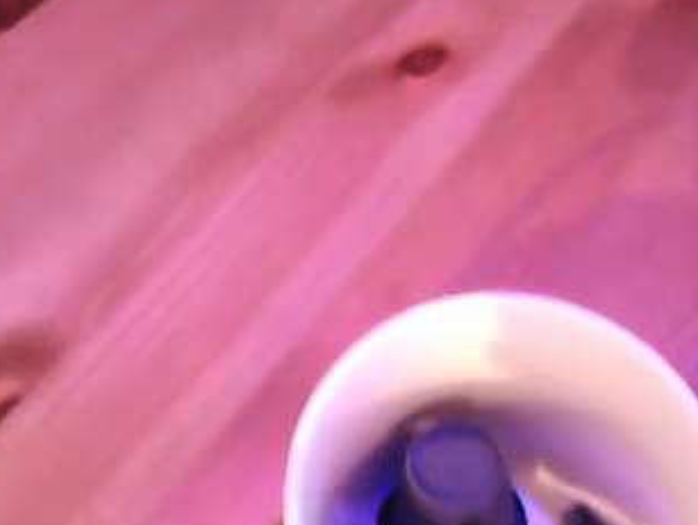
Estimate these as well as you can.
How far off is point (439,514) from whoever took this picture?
190mm
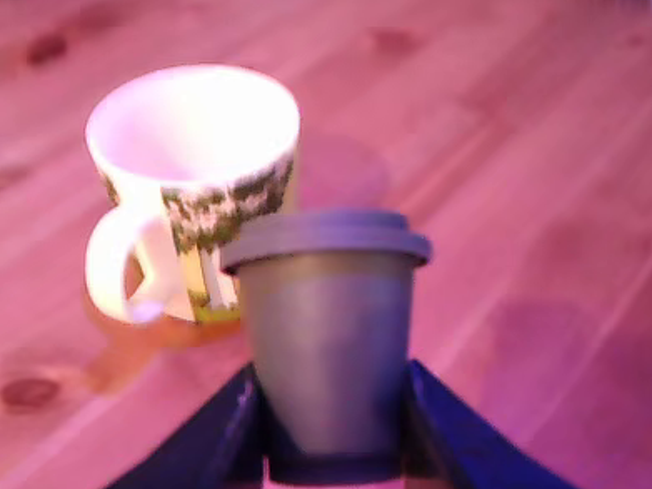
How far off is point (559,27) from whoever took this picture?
508mm
